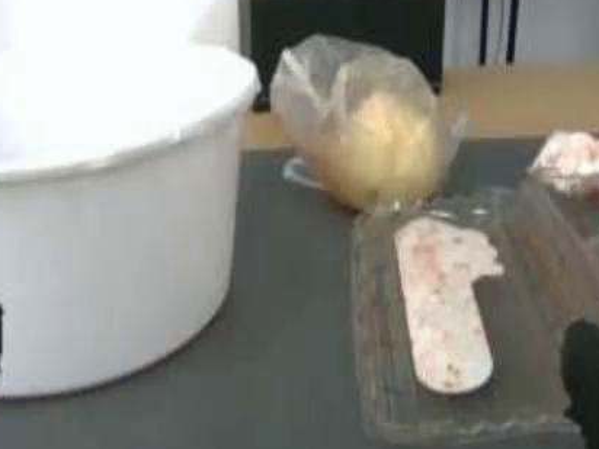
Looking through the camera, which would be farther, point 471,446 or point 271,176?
point 271,176

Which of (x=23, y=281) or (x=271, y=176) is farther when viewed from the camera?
(x=271, y=176)

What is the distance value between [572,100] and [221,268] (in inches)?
18.48

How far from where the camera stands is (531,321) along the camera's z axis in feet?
1.176

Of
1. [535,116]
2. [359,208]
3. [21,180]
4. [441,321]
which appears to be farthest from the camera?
[535,116]

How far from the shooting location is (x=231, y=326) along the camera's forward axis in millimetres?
370

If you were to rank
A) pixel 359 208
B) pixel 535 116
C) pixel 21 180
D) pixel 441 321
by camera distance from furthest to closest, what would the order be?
pixel 535 116 → pixel 359 208 → pixel 441 321 → pixel 21 180

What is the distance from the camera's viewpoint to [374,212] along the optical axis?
0.463 meters

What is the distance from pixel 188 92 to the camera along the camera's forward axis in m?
0.448

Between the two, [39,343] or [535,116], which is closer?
[39,343]

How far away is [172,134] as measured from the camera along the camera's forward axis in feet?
0.984

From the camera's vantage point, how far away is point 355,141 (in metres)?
0.468

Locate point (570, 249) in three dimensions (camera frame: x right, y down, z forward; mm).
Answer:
(143, 11, 393)

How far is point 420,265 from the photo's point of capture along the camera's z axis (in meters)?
0.385

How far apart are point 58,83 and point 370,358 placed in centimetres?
26.9

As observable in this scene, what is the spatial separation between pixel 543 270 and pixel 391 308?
0.279 feet

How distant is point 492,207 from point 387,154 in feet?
0.228

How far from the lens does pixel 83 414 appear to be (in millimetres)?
310

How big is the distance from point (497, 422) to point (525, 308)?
3.66 inches

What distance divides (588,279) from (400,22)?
0.413 meters

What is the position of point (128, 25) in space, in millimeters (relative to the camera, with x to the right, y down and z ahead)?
(-209, -180, 875)

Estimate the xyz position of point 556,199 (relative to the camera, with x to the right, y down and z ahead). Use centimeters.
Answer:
(16.7, -1.0, 48.9)

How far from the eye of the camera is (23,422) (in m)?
0.306
